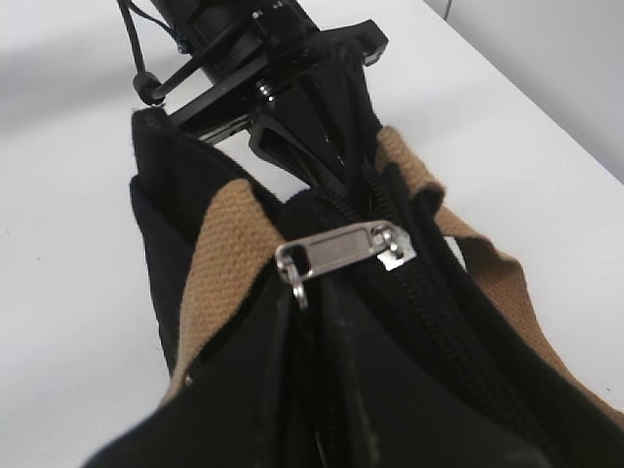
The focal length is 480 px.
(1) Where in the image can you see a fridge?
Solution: There isn't a fridge in this view.
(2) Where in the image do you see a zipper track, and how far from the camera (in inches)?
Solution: (434, 294), 4.4 inches
